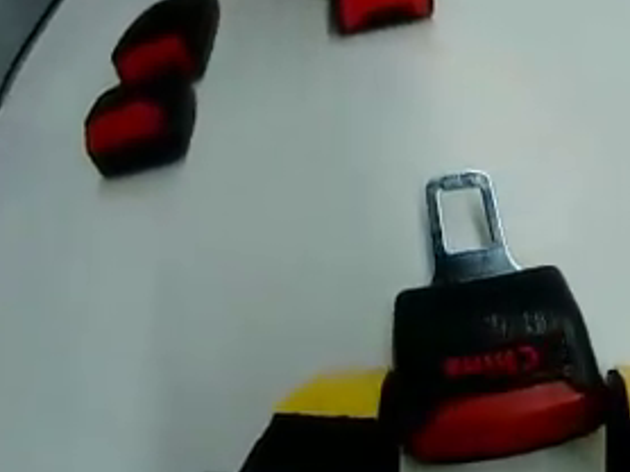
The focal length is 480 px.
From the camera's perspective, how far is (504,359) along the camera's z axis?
102mm

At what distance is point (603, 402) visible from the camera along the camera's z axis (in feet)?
0.29

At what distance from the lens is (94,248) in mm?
207

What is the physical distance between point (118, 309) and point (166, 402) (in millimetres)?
47

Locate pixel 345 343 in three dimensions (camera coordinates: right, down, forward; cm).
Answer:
(0.8, 3.3, 14.7)

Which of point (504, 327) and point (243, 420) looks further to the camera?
point (243, 420)

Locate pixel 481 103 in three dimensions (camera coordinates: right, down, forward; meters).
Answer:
(0.067, -0.054, 0.181)

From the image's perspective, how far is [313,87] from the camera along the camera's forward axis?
0.715 feet

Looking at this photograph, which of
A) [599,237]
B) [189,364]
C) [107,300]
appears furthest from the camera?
[107,300]

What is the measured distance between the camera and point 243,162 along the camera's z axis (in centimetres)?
20.5

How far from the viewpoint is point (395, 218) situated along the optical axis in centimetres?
16.5

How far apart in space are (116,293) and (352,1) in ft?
0.56

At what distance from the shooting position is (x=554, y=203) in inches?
5.79

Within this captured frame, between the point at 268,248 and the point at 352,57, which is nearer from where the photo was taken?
the point at 268,248

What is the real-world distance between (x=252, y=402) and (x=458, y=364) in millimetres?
71

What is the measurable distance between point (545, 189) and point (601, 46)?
0.09 m

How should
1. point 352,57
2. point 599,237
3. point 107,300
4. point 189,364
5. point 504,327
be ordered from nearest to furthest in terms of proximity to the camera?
point 504,327 < point 599,237 < point 189,364 < point 107,300 < point 352,57

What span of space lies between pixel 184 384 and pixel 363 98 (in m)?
0.14

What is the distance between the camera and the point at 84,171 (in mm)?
243

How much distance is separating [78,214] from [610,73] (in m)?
0.26

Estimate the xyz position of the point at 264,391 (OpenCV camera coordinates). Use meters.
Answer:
(-0.019, 0.048, 0.147)

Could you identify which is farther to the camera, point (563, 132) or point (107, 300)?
point (107, 300)

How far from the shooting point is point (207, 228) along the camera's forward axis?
7.50 inches
